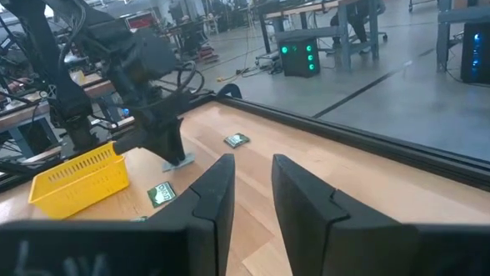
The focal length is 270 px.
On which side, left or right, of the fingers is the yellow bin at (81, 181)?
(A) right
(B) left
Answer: (B)
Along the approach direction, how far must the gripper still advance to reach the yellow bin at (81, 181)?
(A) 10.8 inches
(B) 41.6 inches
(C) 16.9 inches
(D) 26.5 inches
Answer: (A)
